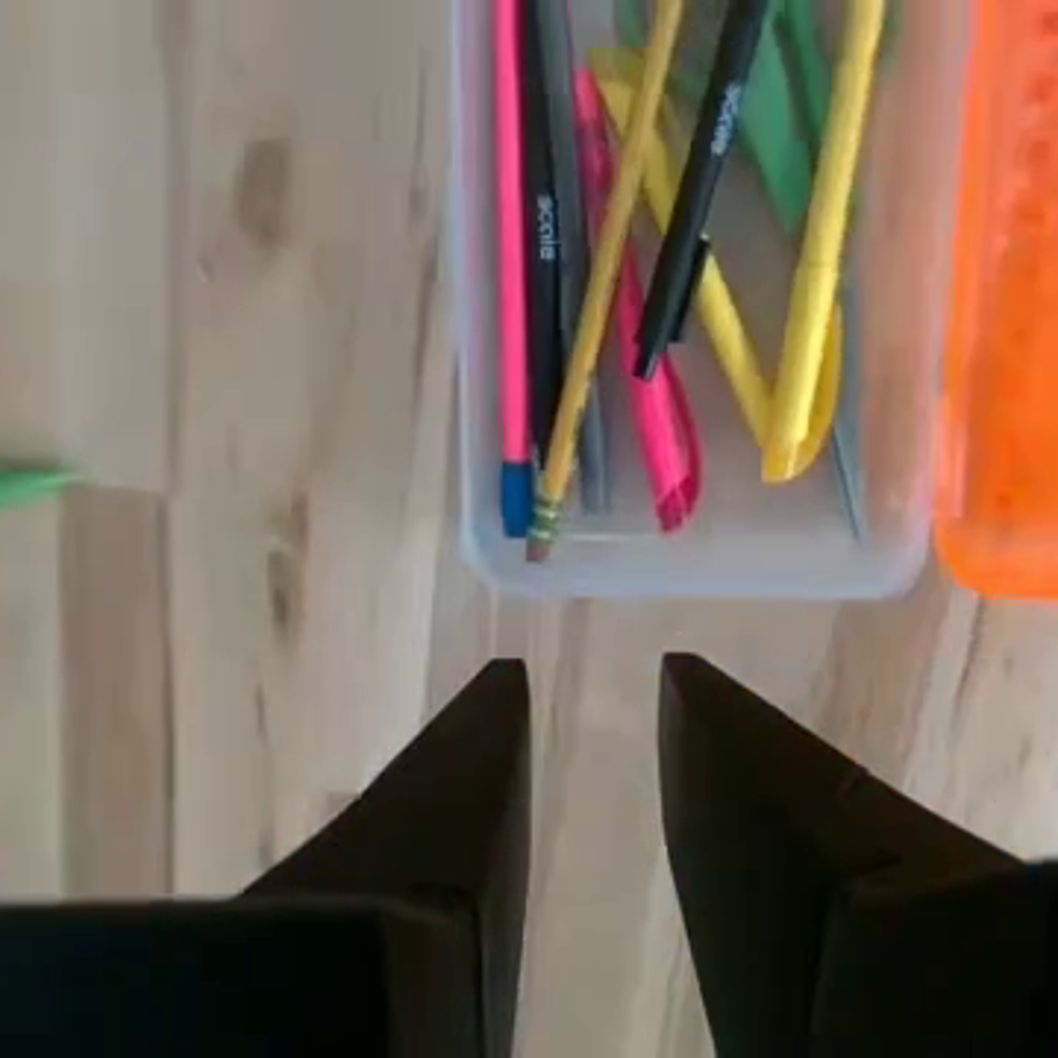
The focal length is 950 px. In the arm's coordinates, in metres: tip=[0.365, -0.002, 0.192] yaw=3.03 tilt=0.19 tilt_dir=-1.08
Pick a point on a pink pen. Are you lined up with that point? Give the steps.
Pink pen: at (659, 398)
Where the gripper would land: (602, 463)
Error right in the image ≈ 0.017 m
Error up in the image ≈ 0.022 m
Image right, in the arm's axes = (cos(yaw), sin(yaw)) = (cos(3.03), sin(3.03)) = (-0.994, 0.111)
Image up, in the arm's axes = (-sin(yaw), cos(yaw)) = (-0.111, -0.994)
Move = error right * image right + error up * image up = 0.017 * (-0.994, 0.111) + 0.022 * (-0.111, -0.994) = (-0.019, -0.020) m
New position = tip + move = (0.365, -0.002) + (-0.019, -0.020) = (0.346, -0.022) m
Distance to move = sqrt((-0.019)^2 + (-0.020)^2) = 0.028 m
Lined up (within 0.02 m)? 0.028 >= 0.02, so no
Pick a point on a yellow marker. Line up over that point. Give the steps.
Yellow marker: at (821, 254)
Where the gripper would land: (602, 463)
Error right in the image ≈ 0.061 m
Error up in the image ≈ 0.064 m
Image right, in the arm's axes = (cos(yaw), sin(yaw)) = (cos(3.03), sin(3.03)) = (-0.994, 0.111)
Image up, in the arm's axes = (-sin(yaw), cos(yaw)) = (-0.111, -0.994)
Move = error right * image right + error up * image up = 0.061 * (-0.994, 0.111) + 0.064 * (-0.111, -0.994) = (-0.068, -0.057) m
New position = tip + move = (0.365, -0.002) + (-0.068, -0.057) = (0.297, -0.059) m
Distance to move = sqrt((-0.068)^2 + (-0.057)^2) = 0.089 m
Already lined up (within 0.02 m)? 0.089 >= 0.02, so no
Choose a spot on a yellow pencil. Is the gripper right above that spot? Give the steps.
Yellow pencil: at (659, 54)
Where the gripper would land: (602, 463)
Error right in the image ≈ 0.013 m
Error up in the image ≈ 0.117 m
Image right, in the arm's axes = (cos(yaw), sin(yaw)) = (cos(3.03), sin(3.03)) = (-0.994, 0.111)
Image up, in the arm's axes = (-sin(yaw), cos(yaw)) = (-0.111, -0.994)
Move = error right * image right + error up * image up = 0.013 * (-0.994, 0.111) + 0.117 * (-0.111, -0.994) = (-0.026, -0.115) m
New position = tip + move = (0.365, -0.002) + (-0.026, -0.115) = (0.339, -0.117) m
Distance to move = sqrt((-0.026)^2 + (-0.115)^2) = 0.118 m
Lined up (within 0.02 m)? 0.118 >= 0.02, so no
